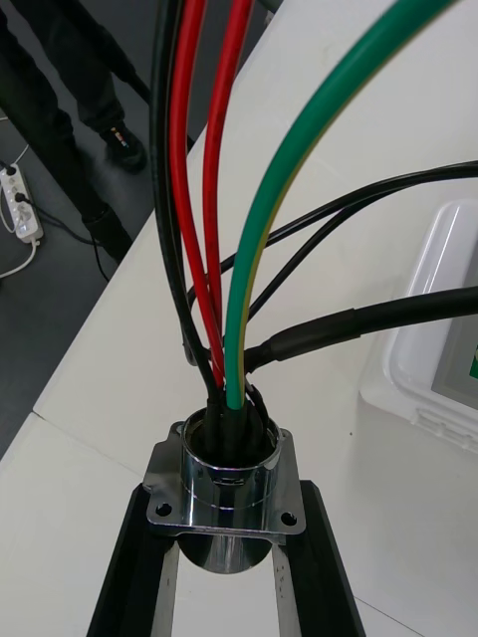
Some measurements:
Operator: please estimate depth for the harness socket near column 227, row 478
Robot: 96 mm
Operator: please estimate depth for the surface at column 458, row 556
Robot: 280 mm
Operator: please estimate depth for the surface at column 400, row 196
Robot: 390 mm
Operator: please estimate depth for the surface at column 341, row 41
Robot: 468 mm
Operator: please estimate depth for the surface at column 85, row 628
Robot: 291 mm
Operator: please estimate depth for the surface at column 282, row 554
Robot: 92 mm
